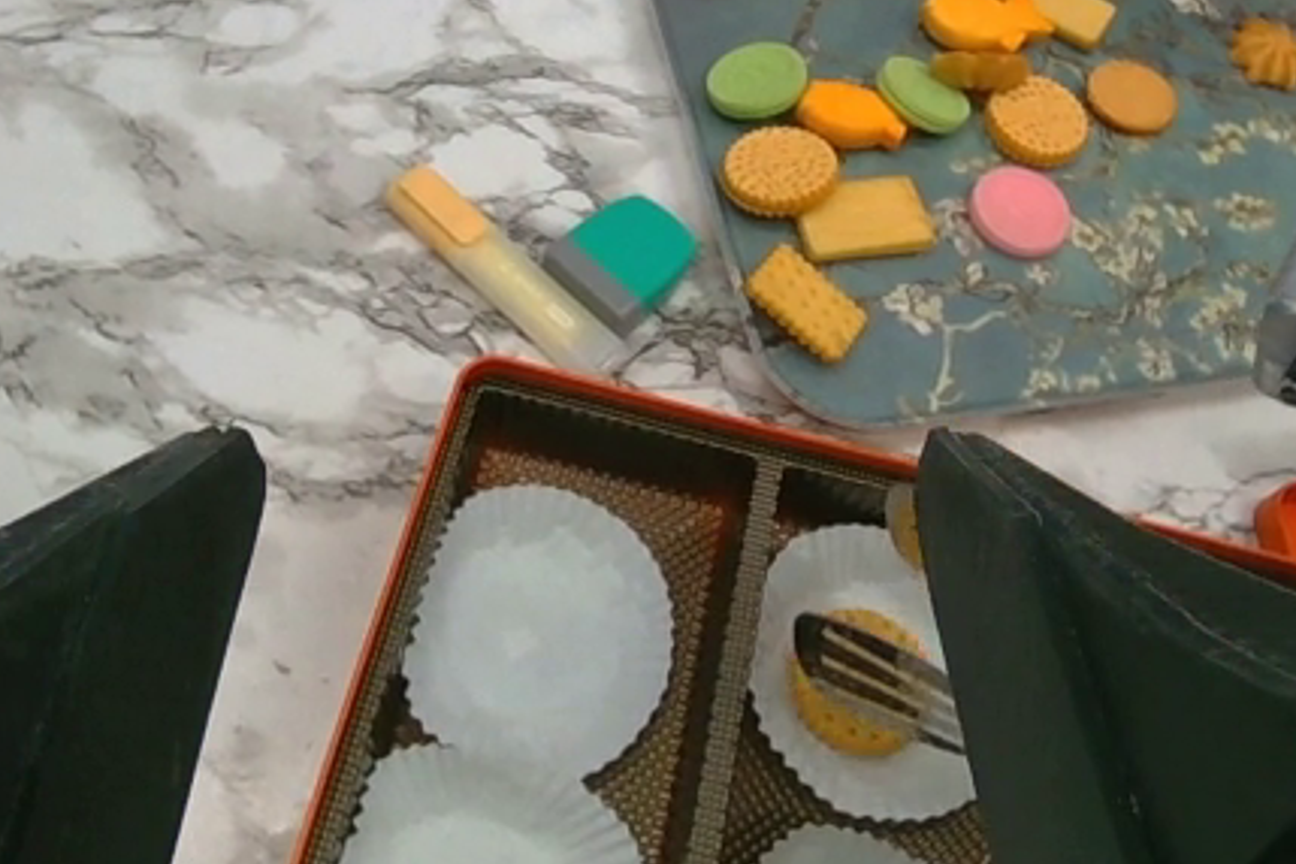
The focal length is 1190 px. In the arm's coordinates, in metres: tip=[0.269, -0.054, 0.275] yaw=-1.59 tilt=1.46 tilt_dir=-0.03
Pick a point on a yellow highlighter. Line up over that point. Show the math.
Yellow highlighter: at (430, 206)
Spot straight below the gripper: (492, 827)
Offset right in the picture: about -0.039 m
Offset up in the picture: about 0.225 m
Picture right, in the arm's axes = (cos(yaw), sin(yaw)) = (cos(-1.59), sin(-1.59)) = (-0.019, -1.000)
Picture up, in the arm's axes = (-sin(yaw), cos(yaw)) = (1.000, -0.019)
Move = offset right * picture right + offset up * picture up = -0.039 * (-0.019, -1.000) + 0.225 * (1.000, -0.019) = (0.226, 0.035) m
Target = tip + move = (0.269, -0.054) + (0.226, 0.035) = (0.495, -0.019) m
Distance to move = sqrt(0.226^2 + 0.035^2) = 0.229 m
Lined up before moving (within 0.02 m)? 0.229 >= 0.02, so no
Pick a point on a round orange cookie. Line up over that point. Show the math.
Round orange cookie: at (1034, 122)
Spot straight below the gripper: (492, 827)
Offset right in the picture: about 0.222 m
Offset up in the picture: about 0.298 m
Picture right, in the arm's axes = (cos(yaw), sin(yaw)) = (cos(-1.59), sin(-1.59)) = (-0.019, -1.000)
Picture up, in the arm's axes = (-sin(yaw), cos(yaw)) = (1.000, -0.019)
Move = offset right * picture right + offset up * picture up = 0.222 * (-0.019, -1.000) + 0.298 * (1.000, -0.019) = (0.294, -0.228) m
Target = tip + move = (0.269, -0.054) + (0.294, -0.228) = (0.563, -0.282) m
Distance to move = sqrt(0.294^2 + (-0.228)^2) = 0.372 m
Lined up before moving (within 0.02 m)? 0.372 >= 0.02, so no
